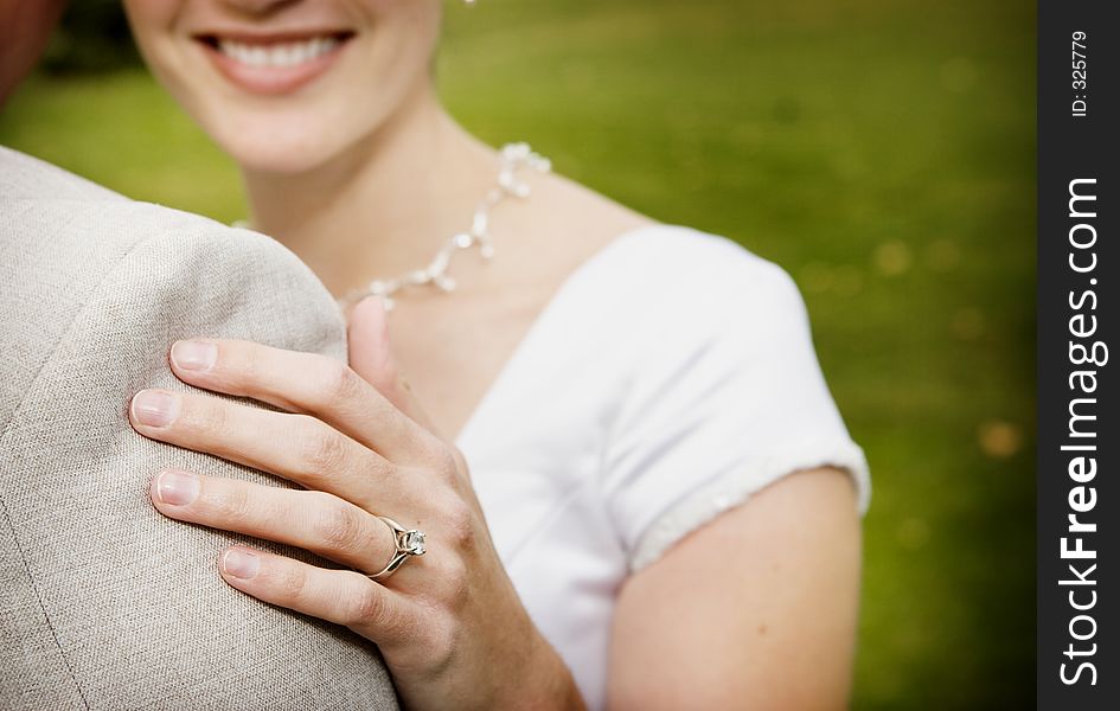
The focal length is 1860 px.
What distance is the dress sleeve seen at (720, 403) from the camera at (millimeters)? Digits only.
657
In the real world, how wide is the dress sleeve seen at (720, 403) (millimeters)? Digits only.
118
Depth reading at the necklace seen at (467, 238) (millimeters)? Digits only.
727
